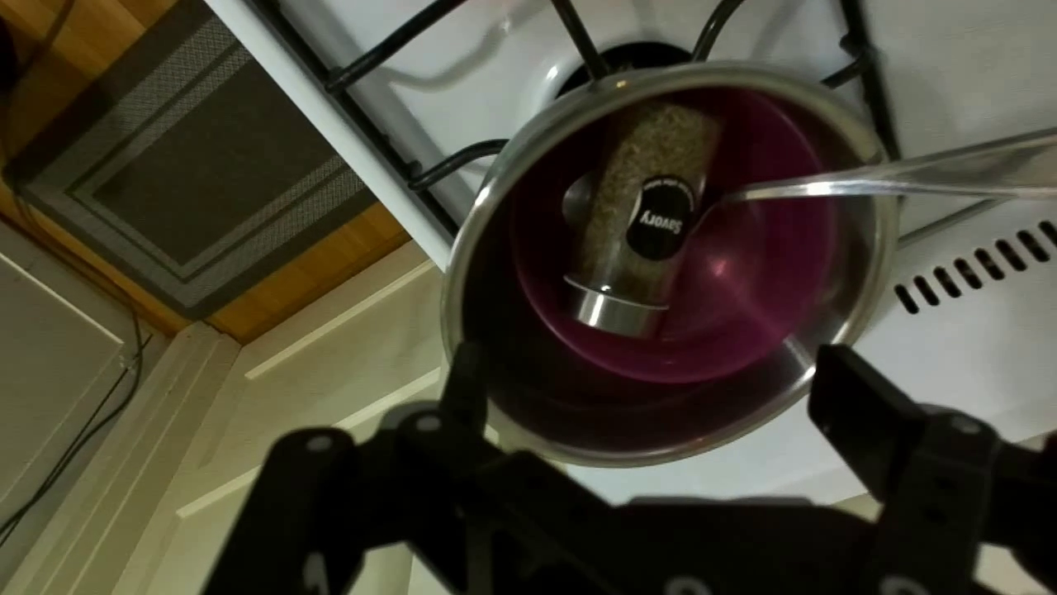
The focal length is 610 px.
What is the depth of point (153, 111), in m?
1.210
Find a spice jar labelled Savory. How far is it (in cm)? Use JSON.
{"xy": [662, 143], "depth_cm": 21.7}
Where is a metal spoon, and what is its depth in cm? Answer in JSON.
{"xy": [1003, 168], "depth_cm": 18.5}
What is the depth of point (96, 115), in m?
1.211
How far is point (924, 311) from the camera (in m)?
0.328
